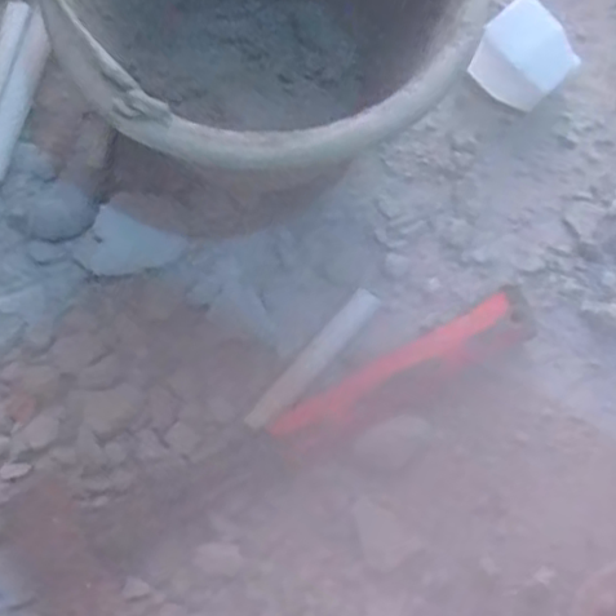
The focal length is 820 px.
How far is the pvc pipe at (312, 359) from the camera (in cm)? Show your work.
Edges: (372, 294), (251, 429)
Physical span ≈ 12.7 cm
Span in pixels = √((372 - 251)² + (429 - 294)²) = 181 px
Depth = focal length · physical span / span in pixels = 820 · 12.7 / 181 = 57.5 cm
